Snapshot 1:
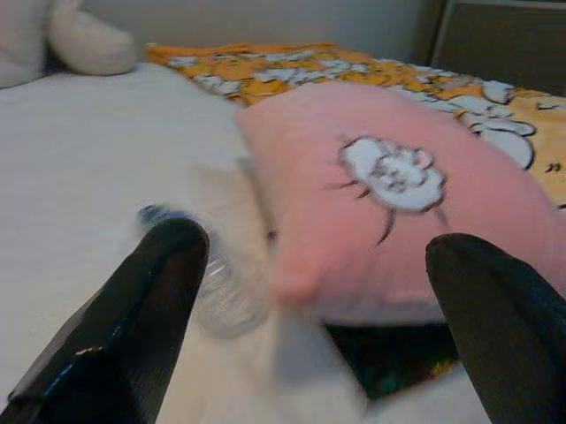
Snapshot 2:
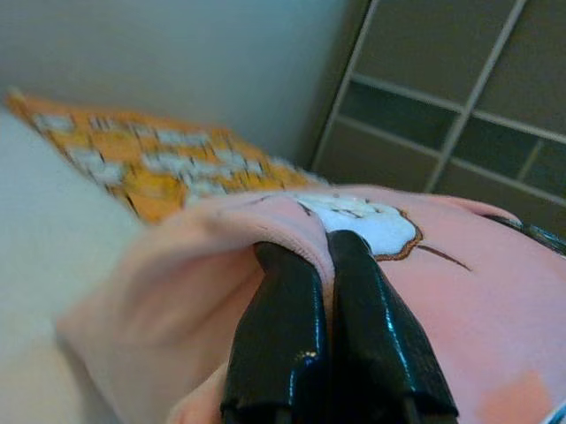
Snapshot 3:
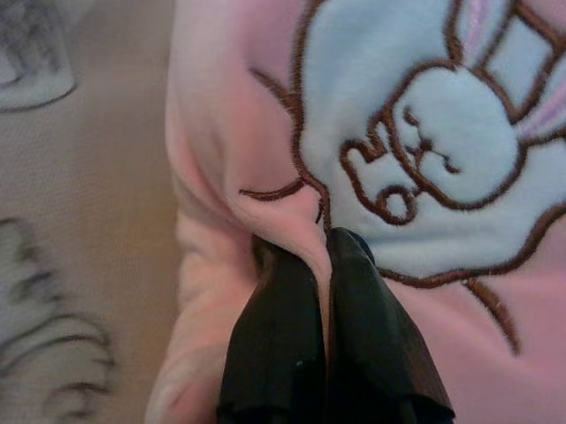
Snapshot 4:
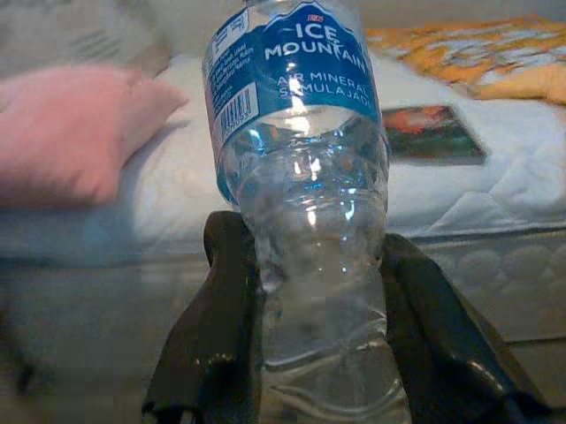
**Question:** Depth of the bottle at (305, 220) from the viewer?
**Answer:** That's 81 millimetres.

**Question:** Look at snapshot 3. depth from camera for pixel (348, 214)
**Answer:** 100 millimetres, roughly.

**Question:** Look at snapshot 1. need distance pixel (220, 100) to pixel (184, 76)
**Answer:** Around 220 millimetres, point to point.

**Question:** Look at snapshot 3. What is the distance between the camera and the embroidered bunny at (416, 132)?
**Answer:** Maybe 102 millimetres.

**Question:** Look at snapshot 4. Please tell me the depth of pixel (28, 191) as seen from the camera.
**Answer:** It's roughly 430 millimetres from the lens.

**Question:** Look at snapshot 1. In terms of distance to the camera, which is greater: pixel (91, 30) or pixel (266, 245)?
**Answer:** Farther: pixel (91, 30)

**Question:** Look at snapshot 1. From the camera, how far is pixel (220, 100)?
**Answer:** Roughly 814 millimetres.

